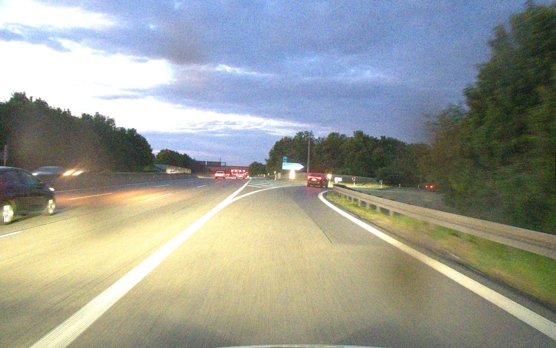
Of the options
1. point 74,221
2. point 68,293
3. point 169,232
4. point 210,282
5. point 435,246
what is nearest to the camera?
point 68,293

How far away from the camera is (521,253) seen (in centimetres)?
764

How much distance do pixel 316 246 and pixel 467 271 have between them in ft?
10.00

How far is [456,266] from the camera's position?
761 cm

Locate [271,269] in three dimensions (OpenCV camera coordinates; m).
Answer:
(-0.16, 1.43, 7.16)

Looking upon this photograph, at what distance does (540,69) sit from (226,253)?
52.3 ft

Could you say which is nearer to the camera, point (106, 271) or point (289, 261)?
point (106, 271)

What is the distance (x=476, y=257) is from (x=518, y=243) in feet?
3.99

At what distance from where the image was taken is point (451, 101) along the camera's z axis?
20322 mm

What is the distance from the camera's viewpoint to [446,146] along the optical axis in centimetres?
2447

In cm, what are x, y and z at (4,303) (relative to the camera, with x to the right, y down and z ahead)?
(-315, 142, 529)

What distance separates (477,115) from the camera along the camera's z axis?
1941 cm

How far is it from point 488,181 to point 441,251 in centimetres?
925

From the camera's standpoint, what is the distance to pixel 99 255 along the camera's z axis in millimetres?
8063

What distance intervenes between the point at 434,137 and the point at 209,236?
51.1 ft

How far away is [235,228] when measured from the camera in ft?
39.5

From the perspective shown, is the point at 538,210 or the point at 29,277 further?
the point at 538,210

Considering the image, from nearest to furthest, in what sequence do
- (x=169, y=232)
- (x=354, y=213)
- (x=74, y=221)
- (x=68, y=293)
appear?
1. (x=68, y=293)
2. (x=169, y=232)
3. (x=74, y=221)
4. (x=354, y=213)

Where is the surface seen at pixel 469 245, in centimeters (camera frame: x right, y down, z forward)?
(374, 142, 936)

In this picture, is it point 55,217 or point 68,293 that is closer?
point 68,293

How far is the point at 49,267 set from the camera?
7.22 meters

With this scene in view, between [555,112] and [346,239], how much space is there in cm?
767

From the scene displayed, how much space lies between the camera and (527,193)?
1362cm
